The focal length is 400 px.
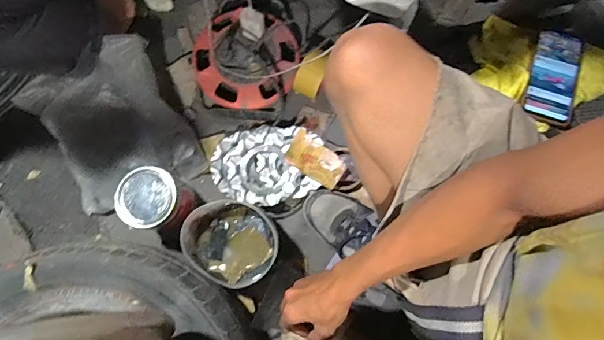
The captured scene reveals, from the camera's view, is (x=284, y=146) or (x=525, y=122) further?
(x=284, y=146)

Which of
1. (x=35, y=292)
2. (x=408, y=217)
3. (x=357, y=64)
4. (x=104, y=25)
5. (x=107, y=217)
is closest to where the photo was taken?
(x=357, y=64)

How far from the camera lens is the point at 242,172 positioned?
0.767 m

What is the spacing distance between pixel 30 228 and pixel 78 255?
0.260 meters

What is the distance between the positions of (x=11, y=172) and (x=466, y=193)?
0.851m

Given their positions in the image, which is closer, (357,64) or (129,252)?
(357,64)

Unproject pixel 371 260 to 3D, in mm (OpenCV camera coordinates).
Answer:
(84, 109, 482)

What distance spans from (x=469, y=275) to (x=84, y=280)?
54.2 centimetres

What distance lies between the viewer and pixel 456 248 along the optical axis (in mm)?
431

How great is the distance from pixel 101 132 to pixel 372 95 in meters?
0.543

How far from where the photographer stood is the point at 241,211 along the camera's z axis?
0.743m

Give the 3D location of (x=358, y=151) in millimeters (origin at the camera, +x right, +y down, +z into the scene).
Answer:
(69, -23, 490)

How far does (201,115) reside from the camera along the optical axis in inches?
32.18

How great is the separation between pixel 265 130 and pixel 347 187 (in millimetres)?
194

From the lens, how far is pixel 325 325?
1.753 feet

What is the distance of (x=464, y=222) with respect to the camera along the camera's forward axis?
418 millimetres

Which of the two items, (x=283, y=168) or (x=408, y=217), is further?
(x=283, y=168)

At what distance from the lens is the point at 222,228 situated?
0.728 metres

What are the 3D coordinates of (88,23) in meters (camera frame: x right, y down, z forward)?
(-0.362, -0.247, 0.674)

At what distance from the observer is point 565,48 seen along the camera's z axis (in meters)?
0.631

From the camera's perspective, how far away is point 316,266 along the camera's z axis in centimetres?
76.4

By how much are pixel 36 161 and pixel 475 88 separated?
0.828 m

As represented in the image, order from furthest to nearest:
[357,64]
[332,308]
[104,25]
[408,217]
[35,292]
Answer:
[104,25] → [35,292] → [332,308] → [408,217] → [357,64]
